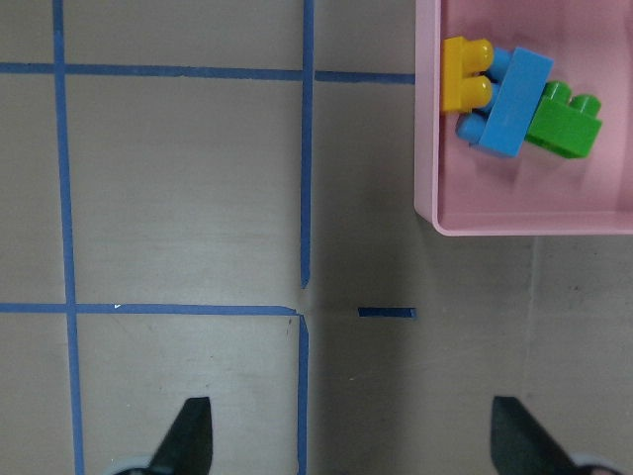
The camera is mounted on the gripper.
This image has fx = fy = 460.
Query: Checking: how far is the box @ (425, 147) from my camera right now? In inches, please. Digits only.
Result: 16.0
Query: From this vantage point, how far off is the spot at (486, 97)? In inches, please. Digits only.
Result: 16.0
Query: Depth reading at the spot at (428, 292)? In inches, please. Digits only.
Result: 18.9
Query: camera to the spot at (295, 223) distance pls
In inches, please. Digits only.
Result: 18.5
